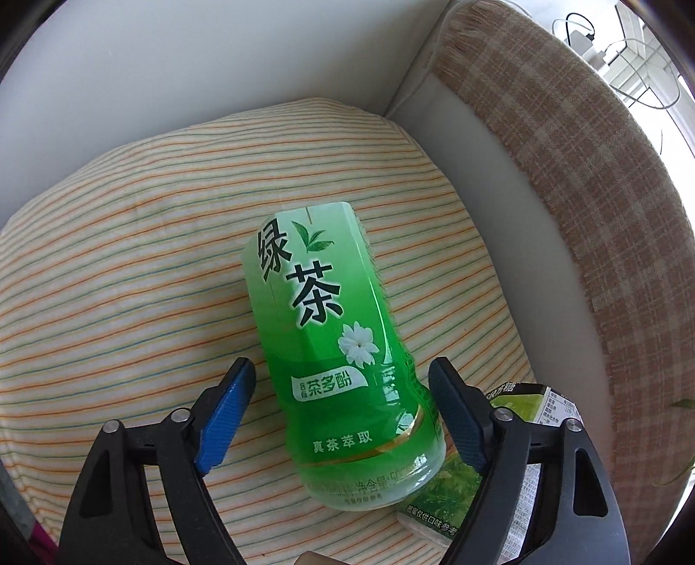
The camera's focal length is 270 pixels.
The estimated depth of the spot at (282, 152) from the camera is 0.17 metres.
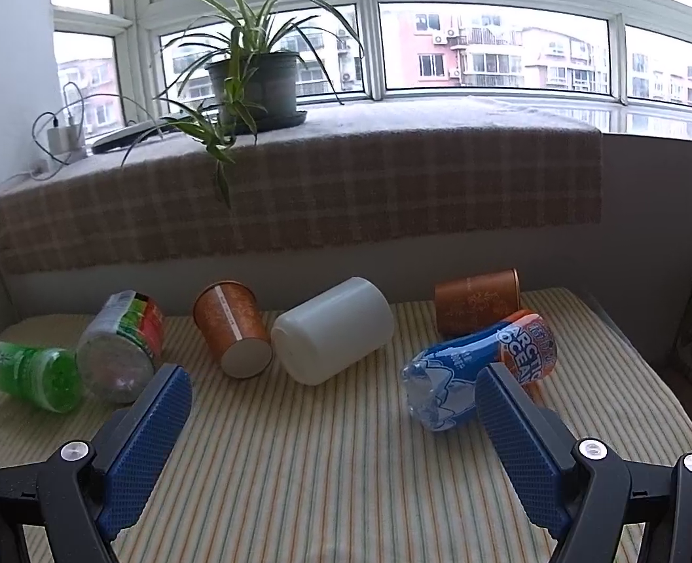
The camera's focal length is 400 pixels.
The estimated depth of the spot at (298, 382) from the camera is 0.36 metres.
